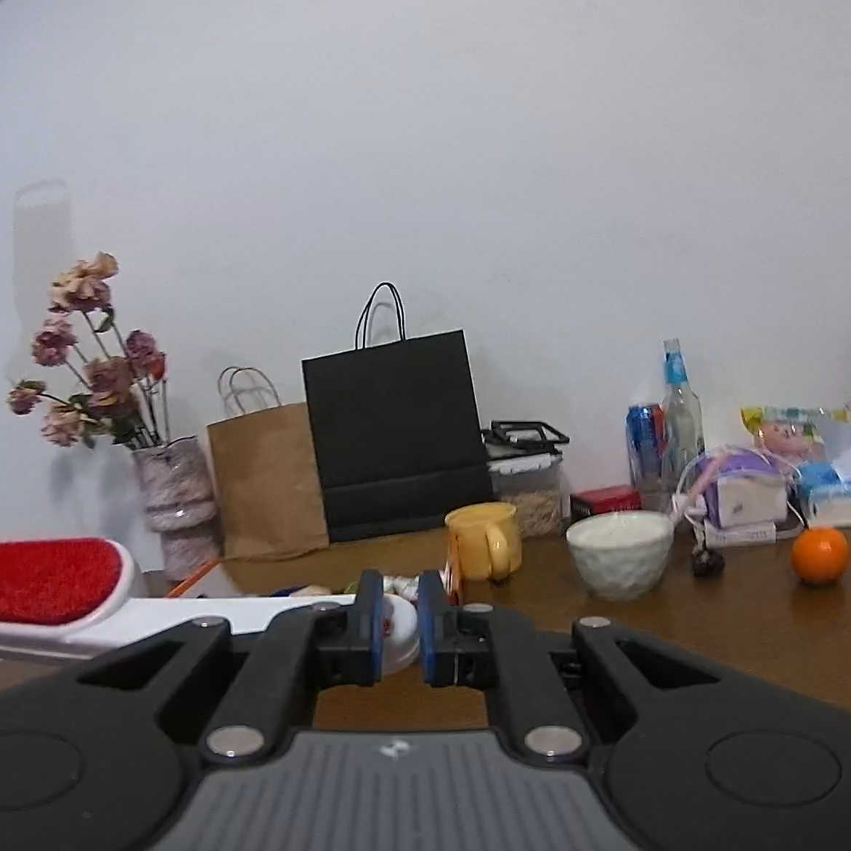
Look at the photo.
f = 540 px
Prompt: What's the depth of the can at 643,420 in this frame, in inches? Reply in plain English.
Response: Seen from the camera, the can at 643,420 lies at a depth of 31.5 in.

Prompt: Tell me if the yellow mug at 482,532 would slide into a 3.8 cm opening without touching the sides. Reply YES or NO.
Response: NO

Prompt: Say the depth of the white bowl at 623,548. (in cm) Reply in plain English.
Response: In this image, the depth of the white bowl at 623,548 is roughly 49.5 cm.

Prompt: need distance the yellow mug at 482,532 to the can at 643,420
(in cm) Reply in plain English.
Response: Between the yellow mug at 482,532 and the can at 643,420, the distance is 35.3 cm.

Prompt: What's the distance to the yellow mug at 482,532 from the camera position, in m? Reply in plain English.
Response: In camera coordinates, the yellow mug at 482,532 has a depth of 0.658 m.

